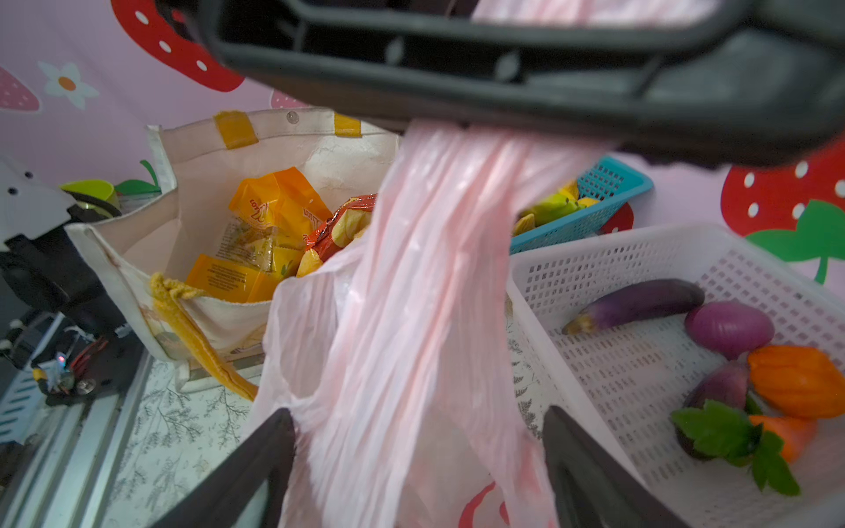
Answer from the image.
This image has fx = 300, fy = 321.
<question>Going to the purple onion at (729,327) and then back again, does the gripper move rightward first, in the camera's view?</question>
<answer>yes</answer>
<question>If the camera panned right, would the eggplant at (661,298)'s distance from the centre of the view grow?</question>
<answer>no</answer>
